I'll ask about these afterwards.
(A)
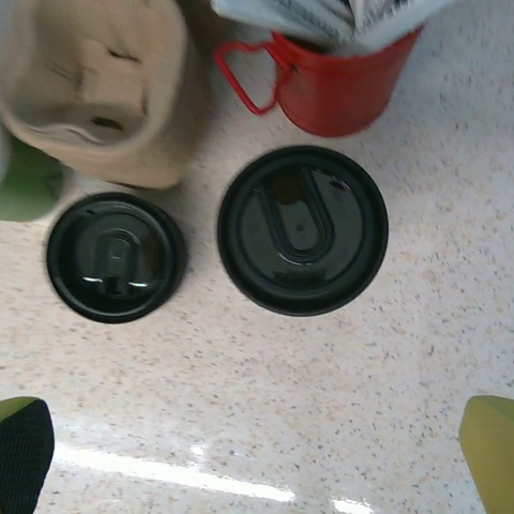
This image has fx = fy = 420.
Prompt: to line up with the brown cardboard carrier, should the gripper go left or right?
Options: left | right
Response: left

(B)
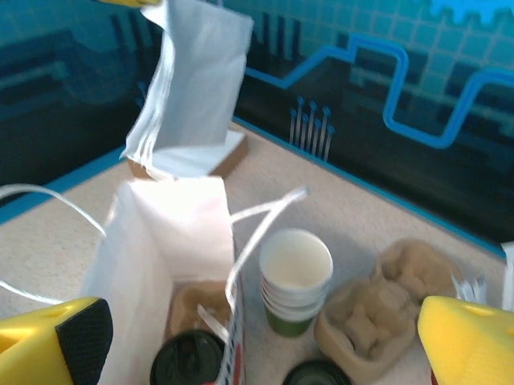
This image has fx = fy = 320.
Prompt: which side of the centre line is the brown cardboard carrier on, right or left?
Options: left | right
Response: right

